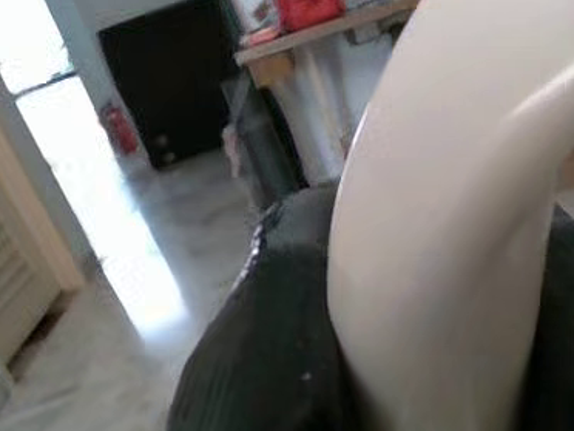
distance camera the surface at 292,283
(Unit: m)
0.061
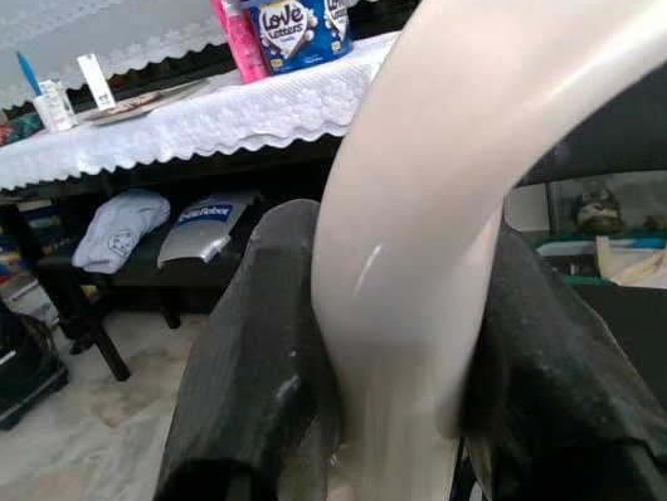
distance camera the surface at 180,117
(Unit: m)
0.974
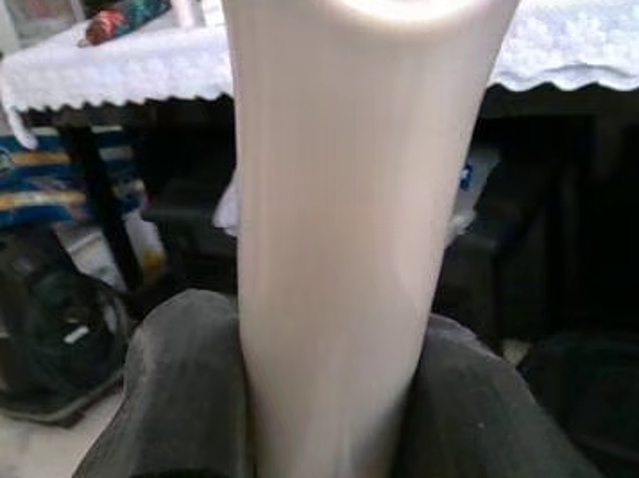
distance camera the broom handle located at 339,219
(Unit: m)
0.067
